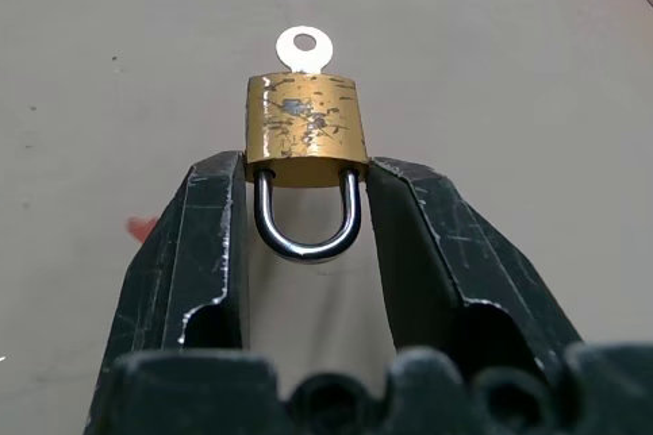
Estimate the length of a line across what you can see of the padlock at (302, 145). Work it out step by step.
Actual size ≈ 2.4 cm
Edge pixels: (246, 145), (364, 145)
Apparent size = 364 - 246 = 118 px
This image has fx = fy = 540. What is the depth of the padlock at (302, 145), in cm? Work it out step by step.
Distance = focal length × actual size / apparent size = 540 × 2.4 / 118 = 11.0 cm
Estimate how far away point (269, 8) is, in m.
0.189
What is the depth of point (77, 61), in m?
0.156
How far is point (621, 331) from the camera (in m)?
0.141
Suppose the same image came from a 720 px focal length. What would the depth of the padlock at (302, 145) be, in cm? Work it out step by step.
Distance = focal length × actual size / apparent size = 720 × 2.4 / 118 = 14.6 cm
